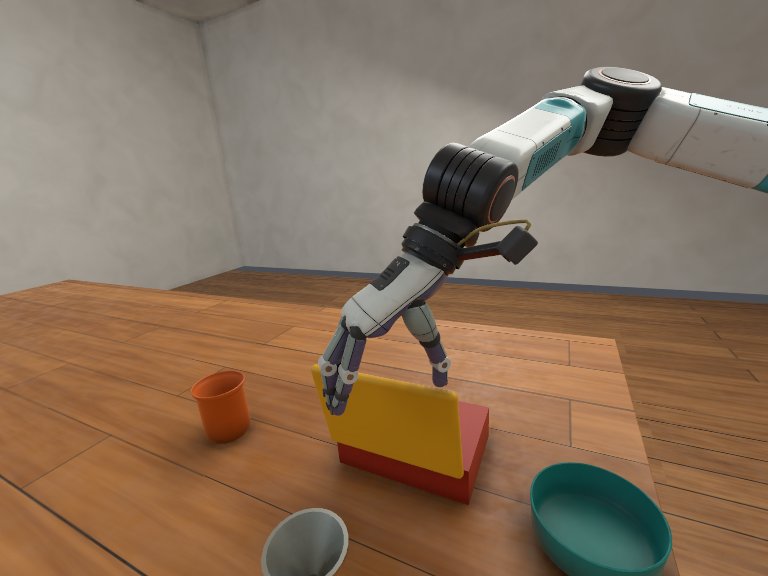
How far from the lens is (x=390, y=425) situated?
0.44 m

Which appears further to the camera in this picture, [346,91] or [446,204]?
[346,91]

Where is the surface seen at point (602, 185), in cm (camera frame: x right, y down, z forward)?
(208.8, -98.0, 341.4)

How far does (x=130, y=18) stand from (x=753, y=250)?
6.81m

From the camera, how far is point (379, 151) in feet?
14.05

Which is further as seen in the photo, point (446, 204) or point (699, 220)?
point (699, 220)

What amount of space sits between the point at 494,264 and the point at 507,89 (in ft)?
5.84

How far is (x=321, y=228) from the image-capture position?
4980mm

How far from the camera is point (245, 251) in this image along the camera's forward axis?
5.76 m

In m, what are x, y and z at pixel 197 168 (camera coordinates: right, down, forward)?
(-2.616, -1.676, 5.012)

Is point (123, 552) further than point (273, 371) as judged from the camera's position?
No

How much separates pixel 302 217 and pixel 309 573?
197.53 inches

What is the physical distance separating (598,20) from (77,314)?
4225 mm

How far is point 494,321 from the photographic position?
3001mm

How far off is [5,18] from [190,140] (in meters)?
1.88

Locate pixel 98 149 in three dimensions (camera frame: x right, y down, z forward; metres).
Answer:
(-3.148, -1.527, 3.940)

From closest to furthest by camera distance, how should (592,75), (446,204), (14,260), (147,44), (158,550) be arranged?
(446,204) → (158,550) → (592,75) → (14,260) → (147,44)

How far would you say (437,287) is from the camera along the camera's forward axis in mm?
343

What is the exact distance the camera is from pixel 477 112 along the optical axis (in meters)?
3.70

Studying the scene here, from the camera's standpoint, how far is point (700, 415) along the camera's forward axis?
68.65 inches

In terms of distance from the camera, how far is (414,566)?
399 mm

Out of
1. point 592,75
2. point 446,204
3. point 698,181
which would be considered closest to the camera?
point 446,204

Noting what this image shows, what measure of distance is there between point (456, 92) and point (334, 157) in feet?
5.46
